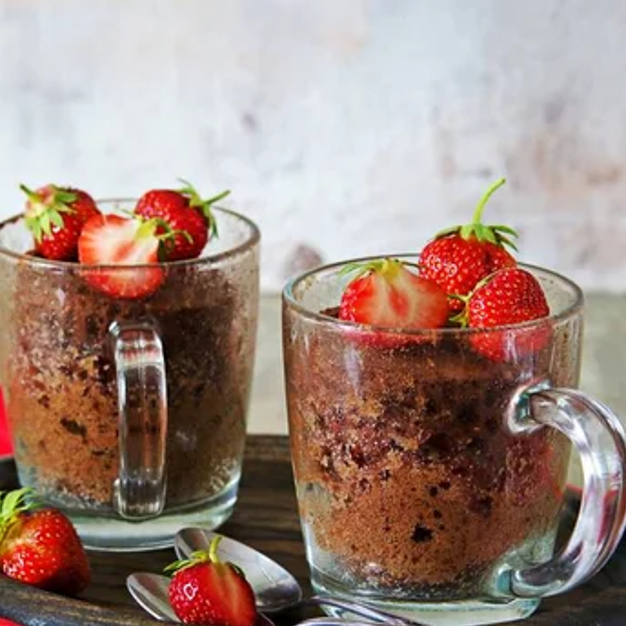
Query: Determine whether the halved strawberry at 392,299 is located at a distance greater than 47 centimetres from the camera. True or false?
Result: True.
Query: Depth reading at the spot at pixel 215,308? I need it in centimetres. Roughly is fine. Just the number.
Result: 75
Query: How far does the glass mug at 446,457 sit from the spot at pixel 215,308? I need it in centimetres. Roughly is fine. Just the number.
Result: 11
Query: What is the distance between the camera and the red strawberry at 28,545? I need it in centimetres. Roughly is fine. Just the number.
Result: 71
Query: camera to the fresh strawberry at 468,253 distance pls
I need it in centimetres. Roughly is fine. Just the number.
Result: 69
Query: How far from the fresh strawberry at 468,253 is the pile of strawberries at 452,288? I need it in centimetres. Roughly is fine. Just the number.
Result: 1
